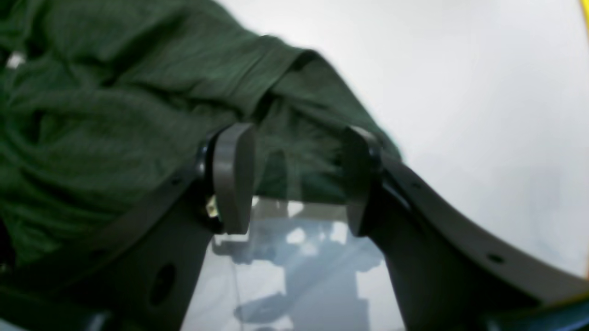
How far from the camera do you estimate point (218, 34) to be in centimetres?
21.4
